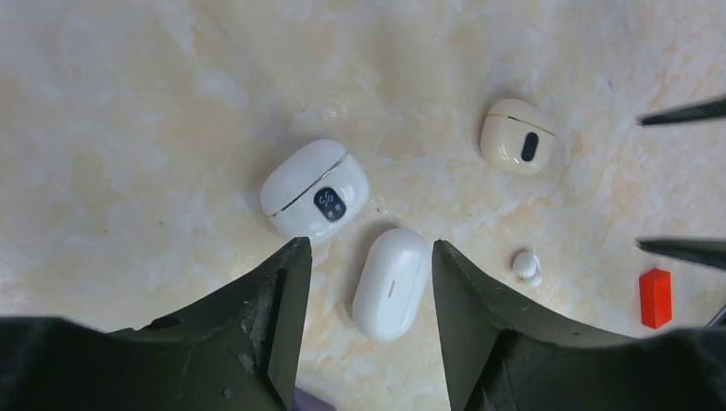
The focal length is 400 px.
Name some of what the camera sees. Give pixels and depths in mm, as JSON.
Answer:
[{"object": "white oval case", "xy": [391, 282], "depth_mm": 224}, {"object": "dark display", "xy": [330, 204], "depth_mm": 203}]

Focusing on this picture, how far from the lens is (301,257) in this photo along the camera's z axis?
0.129 metres

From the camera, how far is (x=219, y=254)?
0.678 ft

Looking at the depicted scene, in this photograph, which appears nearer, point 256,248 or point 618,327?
point 256,248

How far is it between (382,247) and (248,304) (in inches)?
5.62

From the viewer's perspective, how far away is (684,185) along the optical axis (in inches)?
14.80

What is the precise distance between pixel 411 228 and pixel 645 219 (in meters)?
0.249

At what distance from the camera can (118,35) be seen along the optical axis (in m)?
0.176

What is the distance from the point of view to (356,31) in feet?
0.722

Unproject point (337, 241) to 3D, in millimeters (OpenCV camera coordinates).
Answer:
(-15, 21, 233)

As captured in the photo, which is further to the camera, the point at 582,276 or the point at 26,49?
the point at 582,276

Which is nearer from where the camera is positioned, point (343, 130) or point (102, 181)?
point (102, 181)

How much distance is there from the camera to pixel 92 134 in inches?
6.97

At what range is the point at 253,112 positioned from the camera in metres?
0.204

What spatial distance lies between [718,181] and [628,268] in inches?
6.07

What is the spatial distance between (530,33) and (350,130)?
0.150m

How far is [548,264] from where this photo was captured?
311mm

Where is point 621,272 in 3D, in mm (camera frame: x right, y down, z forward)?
(231, 60, 352)
